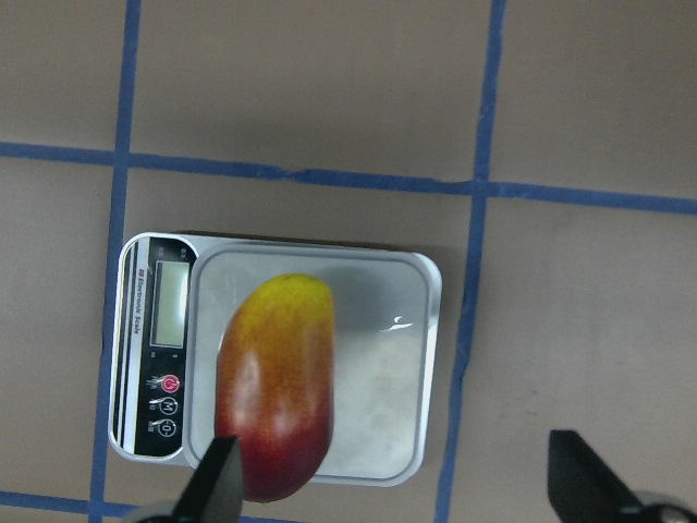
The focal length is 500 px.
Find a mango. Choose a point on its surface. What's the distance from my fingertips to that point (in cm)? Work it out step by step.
Where the fingertips would meet: at (390, 444), depth ≈ 16.0 cm
Mango: at (274, 378), depth ≈ 24.9 cm
Forward = object depth - fingertip depth = 24.9 - 16.0 = 8.9 cm
Right of the fingertips ≈ -5.0 cm
Down from the fingertips ≈ -0.1 cm
Total distance = sqrt(forward^2 + right^2 + down^2) = sqrt(8.9^2 + (-5.0)^2 + (-0.1)^2) = 10.2 cm
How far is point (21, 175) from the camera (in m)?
0.34
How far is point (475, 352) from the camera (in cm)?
34.3
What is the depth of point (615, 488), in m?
0.11
